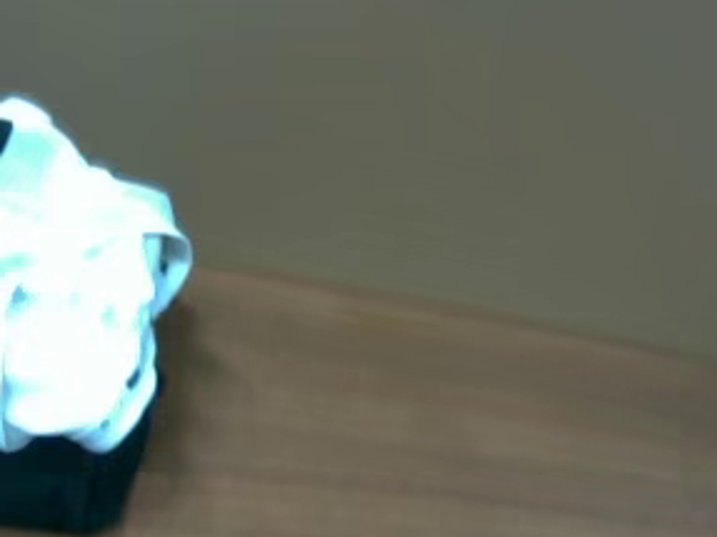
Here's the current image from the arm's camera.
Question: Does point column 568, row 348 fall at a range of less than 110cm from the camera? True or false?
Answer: true

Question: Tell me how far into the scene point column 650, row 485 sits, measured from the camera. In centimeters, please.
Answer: That's 56.3cm.

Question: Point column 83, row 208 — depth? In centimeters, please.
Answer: Point column 83, row 208 sits about 44.4cm away.

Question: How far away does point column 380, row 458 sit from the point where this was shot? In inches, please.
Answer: I'd estimate 20.1in.

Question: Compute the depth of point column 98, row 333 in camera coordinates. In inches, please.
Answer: Estimated at 15.8in.

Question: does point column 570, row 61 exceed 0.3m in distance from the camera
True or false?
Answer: true

